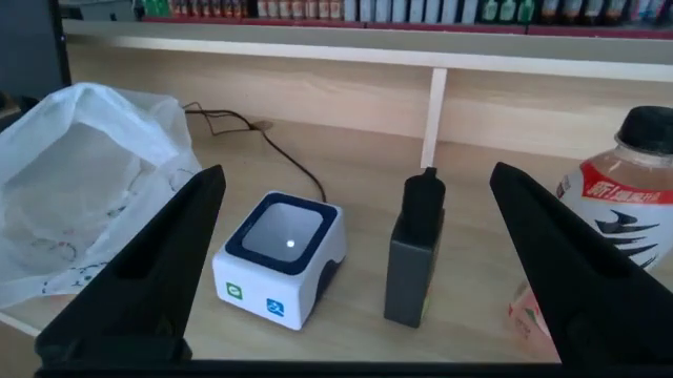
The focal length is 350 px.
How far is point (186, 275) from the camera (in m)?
0.090
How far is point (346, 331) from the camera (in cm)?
31.8
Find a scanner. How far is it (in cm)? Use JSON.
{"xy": [280, 257], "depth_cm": 31.8}
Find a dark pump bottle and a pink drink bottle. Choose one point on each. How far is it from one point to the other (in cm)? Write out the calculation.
Dark pump bottle: pixel (414, 261), depth ≈ 26.7 cm
Pink drink bottle: pixel (620, 210), depth ≈ 19.6 cm
Difference in the image plane ≈ 11.1 cm
Depth difference = 26.7 - 19.6 = 7.1 cm
Total distance = √(difference in the image plane² + depth difference²) = √(11.1² + 7.1²) = 13.2 cm
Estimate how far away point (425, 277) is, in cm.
27.2
